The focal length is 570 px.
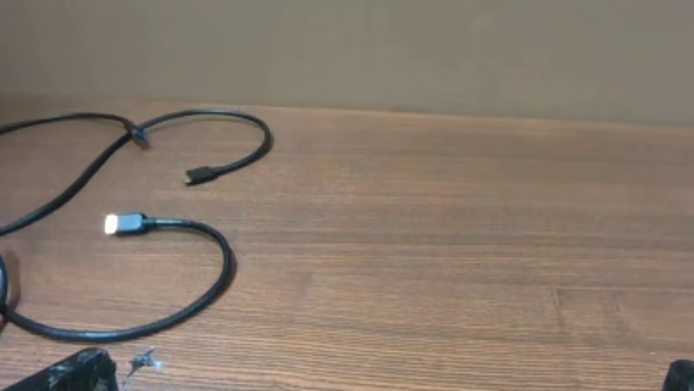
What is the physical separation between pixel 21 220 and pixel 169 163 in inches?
4.90

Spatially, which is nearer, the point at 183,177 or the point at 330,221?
the point at 330,221

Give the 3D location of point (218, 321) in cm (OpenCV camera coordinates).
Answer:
(-7.7, 7.6, 35.4)

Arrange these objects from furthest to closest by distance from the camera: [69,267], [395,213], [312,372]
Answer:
1. [395,213]
2. [69,267]
3. [312,372]

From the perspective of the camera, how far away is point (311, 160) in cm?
52.7

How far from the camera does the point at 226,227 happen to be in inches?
17.27

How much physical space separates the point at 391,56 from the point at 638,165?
0.270 m

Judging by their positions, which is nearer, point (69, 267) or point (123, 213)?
point (69, 267)

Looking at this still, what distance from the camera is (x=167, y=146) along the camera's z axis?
0.557 m

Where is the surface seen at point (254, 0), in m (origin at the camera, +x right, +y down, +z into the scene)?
(-0.093, -0.201, 0.591)

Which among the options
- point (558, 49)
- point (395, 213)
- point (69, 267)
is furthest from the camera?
point (558, 49)

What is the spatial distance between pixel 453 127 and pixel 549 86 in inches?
4.46

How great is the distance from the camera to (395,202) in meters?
0.464

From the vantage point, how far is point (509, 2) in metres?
0.549

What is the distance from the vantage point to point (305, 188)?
1.598 ft

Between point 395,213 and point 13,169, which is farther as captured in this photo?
point 13,169

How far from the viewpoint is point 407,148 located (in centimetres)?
54.4

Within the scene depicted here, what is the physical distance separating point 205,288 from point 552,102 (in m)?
0.412

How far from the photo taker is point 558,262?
39.1 centimetres

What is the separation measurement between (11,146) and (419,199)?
0.393m

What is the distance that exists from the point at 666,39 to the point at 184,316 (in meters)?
0.514

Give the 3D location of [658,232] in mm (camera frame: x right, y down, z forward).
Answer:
(240, 29, 418)

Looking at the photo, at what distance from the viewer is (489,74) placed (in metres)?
0.590
